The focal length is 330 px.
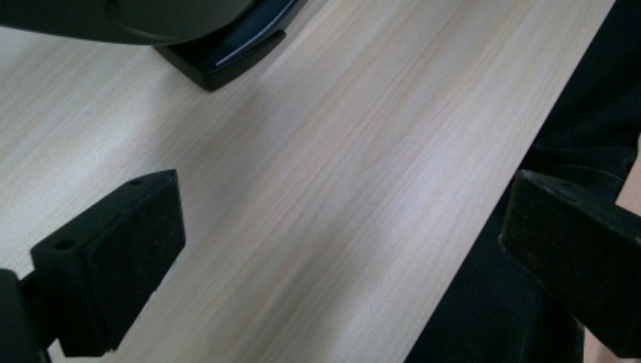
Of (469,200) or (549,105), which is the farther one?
(549,105)

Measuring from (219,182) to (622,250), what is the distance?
137 mm

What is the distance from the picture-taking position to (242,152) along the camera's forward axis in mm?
156

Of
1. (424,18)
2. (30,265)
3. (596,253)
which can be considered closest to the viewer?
(596,253)

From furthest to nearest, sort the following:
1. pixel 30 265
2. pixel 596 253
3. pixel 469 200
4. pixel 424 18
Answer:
pixel 424 18 → pixel 469 200 → pixel 30 265 → pixel 596 253

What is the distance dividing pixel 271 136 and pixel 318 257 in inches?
2.43

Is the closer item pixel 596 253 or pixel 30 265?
pixel 596 253

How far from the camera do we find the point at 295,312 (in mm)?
144

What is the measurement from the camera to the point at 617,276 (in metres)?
0.06

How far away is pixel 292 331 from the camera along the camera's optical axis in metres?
0.14

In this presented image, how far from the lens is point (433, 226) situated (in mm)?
162

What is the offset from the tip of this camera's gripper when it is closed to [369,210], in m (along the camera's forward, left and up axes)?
(0.046, -0.014, -0.008)

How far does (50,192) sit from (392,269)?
0.510ft

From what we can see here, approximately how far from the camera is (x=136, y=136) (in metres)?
0.15

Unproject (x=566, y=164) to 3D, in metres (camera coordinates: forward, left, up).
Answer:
(0.206, -0.157, 0.011)

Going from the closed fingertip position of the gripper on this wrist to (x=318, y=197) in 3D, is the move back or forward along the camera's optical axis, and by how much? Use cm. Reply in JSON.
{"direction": "forward", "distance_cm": 4.4}

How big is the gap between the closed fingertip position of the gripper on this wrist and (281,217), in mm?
49

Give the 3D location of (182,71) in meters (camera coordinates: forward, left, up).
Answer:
(0.159, 0.067, 0.053)

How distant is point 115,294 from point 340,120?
12.7cm

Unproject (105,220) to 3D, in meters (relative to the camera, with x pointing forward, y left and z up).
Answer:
(0.064, 0.042, -0.008)

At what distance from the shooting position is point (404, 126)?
0.562 feet

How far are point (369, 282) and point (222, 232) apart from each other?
7.1 centimetres

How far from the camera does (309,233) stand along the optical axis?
5.99 inches

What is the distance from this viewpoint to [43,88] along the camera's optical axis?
14.8 cm

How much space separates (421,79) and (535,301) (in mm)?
143

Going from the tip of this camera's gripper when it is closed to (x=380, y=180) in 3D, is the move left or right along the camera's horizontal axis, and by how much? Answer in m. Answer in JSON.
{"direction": "right", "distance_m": 0.020}

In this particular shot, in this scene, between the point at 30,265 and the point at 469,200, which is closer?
the point at 30,265
